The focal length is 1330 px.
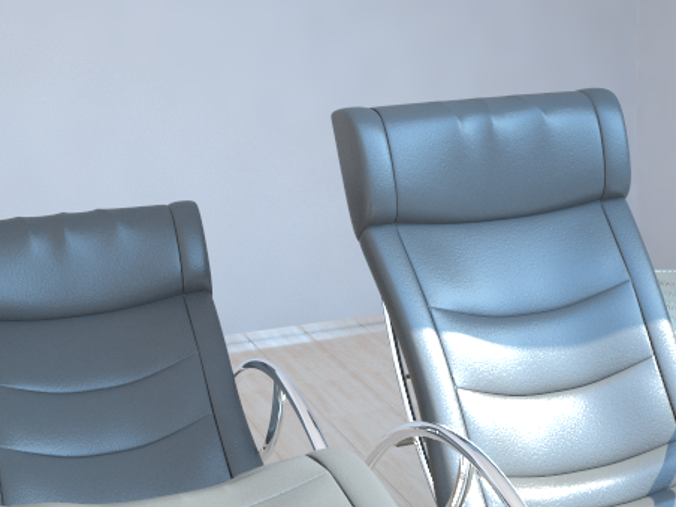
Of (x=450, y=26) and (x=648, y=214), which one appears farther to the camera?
(x=648, y=214)

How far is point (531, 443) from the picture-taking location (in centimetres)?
300

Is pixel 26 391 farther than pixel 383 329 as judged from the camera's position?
No

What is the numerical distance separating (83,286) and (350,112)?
0.90 metres

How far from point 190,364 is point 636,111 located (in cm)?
332

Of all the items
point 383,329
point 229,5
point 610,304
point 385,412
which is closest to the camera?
point 610,304

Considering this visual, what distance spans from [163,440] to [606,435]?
41.8 inches

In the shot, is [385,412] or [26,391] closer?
[26,391]

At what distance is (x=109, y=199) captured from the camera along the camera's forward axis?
17.6ft

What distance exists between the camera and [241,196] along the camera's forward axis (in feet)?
18.2

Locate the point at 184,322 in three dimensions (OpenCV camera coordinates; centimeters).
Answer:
(-40, 18, 352)

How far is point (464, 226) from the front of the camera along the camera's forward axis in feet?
10.6

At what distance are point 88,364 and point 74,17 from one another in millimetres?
2185

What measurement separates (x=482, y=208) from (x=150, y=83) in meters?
2.44

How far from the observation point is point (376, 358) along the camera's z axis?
5.37m

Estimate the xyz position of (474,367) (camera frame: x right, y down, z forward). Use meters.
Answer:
(0.31, 0.26, 3.03)

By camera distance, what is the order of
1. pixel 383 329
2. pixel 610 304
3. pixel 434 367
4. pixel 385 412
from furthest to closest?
pixel 383 329 → pixel 385 412 → pixel 610 304 → pixel 434 367

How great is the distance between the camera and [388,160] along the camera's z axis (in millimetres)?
3127

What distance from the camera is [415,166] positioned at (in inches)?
124

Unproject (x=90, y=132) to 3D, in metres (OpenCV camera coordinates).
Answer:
(-0.98, -0.48, 5.29)

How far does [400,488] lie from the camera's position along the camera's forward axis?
161 inches

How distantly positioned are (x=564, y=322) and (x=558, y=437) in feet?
0.95

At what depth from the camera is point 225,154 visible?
216 inches
